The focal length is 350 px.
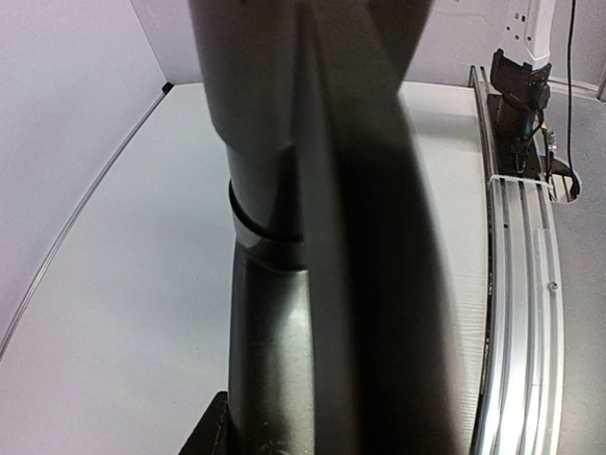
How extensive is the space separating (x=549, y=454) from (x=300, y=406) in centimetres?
37.0

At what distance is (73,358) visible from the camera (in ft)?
1.379

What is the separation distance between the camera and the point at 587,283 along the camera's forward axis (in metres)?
0.349

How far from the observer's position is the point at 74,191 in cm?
63.2

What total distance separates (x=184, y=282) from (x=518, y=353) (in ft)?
1.411

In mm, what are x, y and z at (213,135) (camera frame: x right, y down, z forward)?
(-171, -177, 653)

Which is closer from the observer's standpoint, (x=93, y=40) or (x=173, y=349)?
(x=173, y=349)

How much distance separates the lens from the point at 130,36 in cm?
69.6

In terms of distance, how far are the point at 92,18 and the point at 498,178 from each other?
83.8cm

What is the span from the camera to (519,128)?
0.466 meters

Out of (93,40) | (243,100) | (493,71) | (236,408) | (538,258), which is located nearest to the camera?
(243,100)

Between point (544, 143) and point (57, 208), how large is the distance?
89.5cm

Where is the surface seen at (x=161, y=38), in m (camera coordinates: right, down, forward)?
(-0.343, -0.467, 0.738)

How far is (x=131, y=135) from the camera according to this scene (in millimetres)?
738

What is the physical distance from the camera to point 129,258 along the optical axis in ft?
1.680

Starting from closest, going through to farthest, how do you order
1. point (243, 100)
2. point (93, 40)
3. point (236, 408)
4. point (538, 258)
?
1. point (243, 100)
2. point (236, 408)
3. point (538, 258)
4. point (93, 40)

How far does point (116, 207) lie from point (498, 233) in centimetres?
62.4

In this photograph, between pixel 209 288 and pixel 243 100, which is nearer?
pixel 243 100

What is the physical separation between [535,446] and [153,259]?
552 millimetres

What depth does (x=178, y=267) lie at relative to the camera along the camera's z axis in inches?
19.15

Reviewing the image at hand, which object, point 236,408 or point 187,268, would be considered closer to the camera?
point 236,408

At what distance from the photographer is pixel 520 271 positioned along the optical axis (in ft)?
1.247

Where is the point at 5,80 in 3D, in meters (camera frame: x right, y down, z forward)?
(-0.524, -0.261, 0.434)
